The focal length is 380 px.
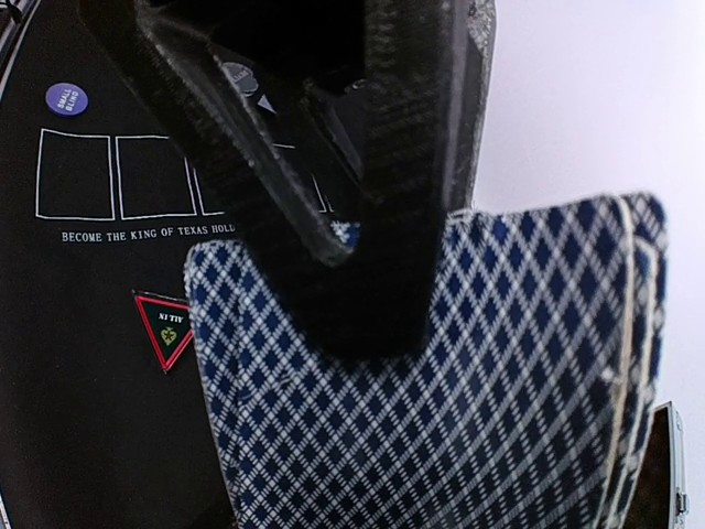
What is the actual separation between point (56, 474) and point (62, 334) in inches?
3.79

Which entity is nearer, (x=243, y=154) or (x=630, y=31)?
(x=243, y=154)

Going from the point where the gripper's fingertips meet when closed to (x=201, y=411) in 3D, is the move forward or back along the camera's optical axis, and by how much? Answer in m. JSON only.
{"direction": "forward", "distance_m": 0.155}

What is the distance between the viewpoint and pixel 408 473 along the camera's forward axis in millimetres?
61

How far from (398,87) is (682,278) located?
1.981ft

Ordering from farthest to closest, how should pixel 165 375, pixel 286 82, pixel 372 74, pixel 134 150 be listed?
pixel 134 150
pixel 165 375
pixel 286 82
pixel 372 74

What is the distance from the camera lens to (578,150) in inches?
20.59

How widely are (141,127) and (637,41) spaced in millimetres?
715

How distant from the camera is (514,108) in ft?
1.953

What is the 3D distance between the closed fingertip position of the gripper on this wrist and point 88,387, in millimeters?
216

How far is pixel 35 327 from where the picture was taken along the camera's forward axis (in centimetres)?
19.0

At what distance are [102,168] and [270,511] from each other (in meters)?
0.324

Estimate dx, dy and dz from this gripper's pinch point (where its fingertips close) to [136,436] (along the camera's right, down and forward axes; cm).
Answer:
(-15.3, 6.8, 11.7)

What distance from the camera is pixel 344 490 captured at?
64 mm

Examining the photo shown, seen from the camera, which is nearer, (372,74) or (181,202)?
(372,74)

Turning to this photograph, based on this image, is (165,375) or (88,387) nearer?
(88,387)

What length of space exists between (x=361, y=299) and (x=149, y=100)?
0.149 ft

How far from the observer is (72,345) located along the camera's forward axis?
0.674 feet

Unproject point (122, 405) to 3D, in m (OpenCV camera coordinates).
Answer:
(-0.162, 0.099, 0.215)

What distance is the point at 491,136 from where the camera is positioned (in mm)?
632

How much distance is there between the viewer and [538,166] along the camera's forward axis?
57.8cm

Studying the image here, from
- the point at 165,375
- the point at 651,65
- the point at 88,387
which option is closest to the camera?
the point at 88,387

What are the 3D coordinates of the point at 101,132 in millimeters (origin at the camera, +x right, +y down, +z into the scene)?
(-240, -124, 287)

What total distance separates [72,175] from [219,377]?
302mm

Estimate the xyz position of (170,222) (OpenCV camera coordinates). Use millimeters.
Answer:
(-161, -36, 300)

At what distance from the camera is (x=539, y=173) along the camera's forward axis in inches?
22.70

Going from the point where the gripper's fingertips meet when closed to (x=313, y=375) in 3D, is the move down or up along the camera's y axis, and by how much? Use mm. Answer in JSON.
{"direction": "up", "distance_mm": 34}
